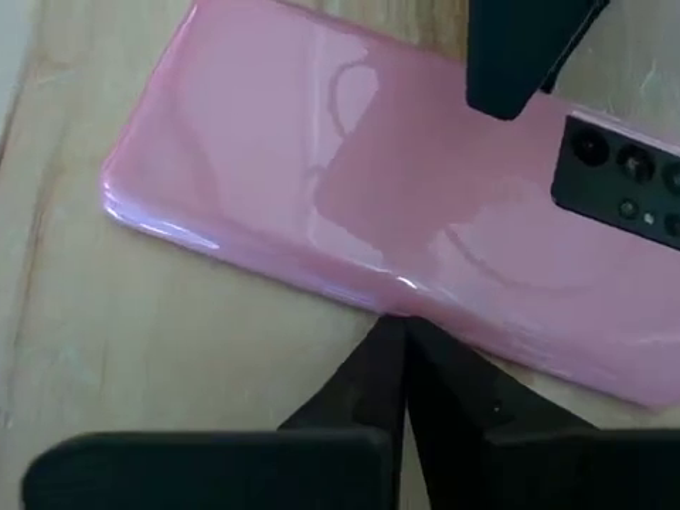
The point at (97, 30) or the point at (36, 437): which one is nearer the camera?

the point at (36, 437)

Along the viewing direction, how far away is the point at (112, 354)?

0.100 metres

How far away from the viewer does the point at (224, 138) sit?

0.108 metres

